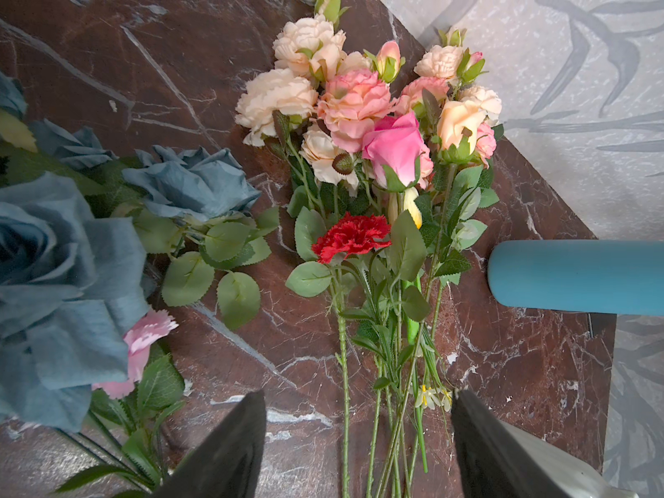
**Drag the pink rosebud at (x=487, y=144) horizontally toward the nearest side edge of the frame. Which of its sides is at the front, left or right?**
right

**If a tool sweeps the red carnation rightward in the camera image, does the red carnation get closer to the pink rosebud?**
yes

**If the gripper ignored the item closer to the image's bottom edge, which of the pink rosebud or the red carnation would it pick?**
the pink rosebud

